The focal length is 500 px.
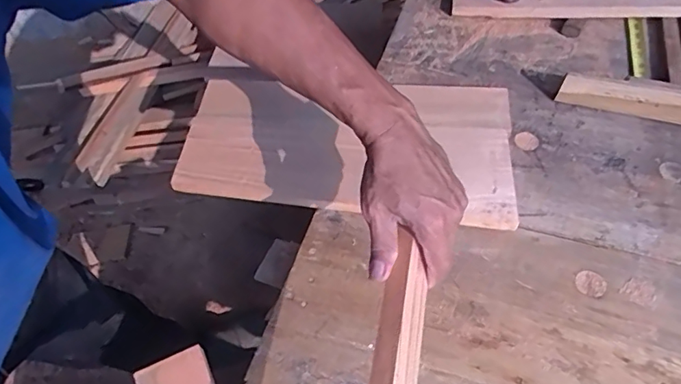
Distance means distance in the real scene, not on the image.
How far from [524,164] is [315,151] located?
30.0cm

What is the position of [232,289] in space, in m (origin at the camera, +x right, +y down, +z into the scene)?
(-0.295, 0.267, 1.375)

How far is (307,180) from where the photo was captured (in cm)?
69.5

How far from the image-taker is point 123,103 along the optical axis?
152.5cm

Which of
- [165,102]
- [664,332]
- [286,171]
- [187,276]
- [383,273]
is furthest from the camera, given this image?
[165,102]

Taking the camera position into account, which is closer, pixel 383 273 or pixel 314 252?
pixel 383 273

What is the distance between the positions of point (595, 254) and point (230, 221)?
1.046 metres

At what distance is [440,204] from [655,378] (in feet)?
1.161

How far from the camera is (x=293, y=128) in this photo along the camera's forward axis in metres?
0.753

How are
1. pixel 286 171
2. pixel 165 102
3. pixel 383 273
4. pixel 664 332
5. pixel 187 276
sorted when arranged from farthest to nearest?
pixel 165 102 → pixel 187 276 → pixel 286 171 → pixel 664 332 → pixel 383 273

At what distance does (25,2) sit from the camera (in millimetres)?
306

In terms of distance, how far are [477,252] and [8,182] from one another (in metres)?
0.499

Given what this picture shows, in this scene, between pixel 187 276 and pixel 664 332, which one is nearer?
pixel 664 332

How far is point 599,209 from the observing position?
66.8 centimetres

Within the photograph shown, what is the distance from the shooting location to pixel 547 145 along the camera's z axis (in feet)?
2.417

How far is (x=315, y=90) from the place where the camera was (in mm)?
418

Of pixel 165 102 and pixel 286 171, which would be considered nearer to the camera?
pixel 286 171

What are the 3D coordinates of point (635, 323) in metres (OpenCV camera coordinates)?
(0.339, 0.151, 0.572)

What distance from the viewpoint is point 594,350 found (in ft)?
1.827

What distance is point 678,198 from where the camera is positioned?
66.7 cm

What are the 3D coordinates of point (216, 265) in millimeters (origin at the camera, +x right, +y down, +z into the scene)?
(-348, 205, 1419)

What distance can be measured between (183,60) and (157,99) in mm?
202

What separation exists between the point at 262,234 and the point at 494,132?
0.848 m
